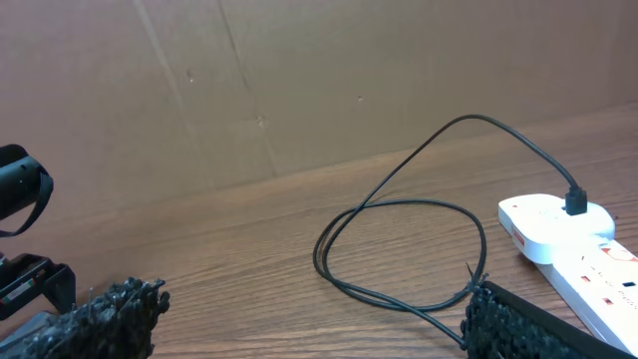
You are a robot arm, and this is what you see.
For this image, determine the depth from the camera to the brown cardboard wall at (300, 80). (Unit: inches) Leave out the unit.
22.9

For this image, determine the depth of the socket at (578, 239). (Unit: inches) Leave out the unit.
10.2

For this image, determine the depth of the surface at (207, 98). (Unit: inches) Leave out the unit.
23.9

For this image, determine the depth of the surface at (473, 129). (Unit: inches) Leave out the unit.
23.4

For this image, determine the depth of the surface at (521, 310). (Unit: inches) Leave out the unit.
2.9

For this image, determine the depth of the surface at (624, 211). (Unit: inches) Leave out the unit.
13.2

